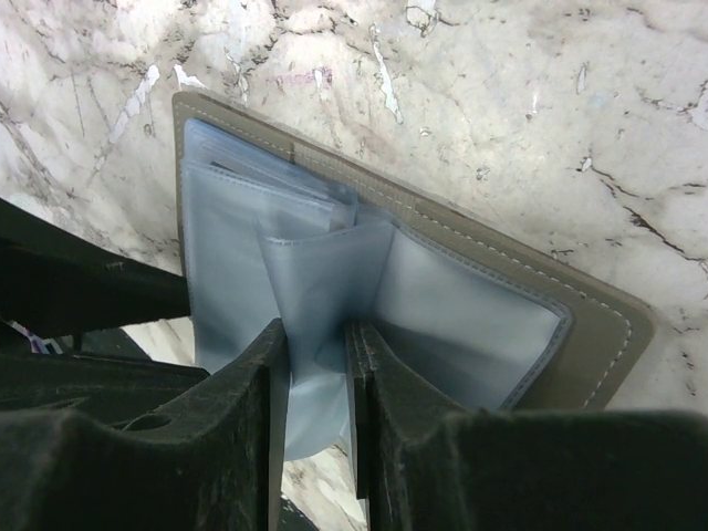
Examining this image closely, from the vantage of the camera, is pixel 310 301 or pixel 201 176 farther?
pixel 201 176

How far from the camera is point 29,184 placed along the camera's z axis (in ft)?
1.059

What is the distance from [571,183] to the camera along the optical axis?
9.9 centimetres

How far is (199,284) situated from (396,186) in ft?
0.269

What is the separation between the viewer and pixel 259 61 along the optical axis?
0.143m

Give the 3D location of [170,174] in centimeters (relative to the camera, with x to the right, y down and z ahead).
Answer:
(-7.6, -3.8, 19.8)

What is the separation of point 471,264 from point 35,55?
0.258m

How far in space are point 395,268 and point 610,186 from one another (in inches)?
2.21

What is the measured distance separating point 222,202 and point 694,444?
135 millimetres

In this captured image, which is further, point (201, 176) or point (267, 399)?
point (201, 176)

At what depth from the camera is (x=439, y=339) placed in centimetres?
13.0

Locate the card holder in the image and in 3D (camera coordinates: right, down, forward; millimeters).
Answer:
[590,321], at (51, 12, 105)

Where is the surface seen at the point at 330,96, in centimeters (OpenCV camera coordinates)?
(-0.7, -4.6, 13.1)

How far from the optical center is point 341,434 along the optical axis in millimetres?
178

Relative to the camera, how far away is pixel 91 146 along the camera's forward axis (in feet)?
0.782

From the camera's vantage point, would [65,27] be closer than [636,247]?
No

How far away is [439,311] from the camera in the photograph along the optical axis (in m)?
0.127

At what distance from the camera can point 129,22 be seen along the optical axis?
0.180 meters
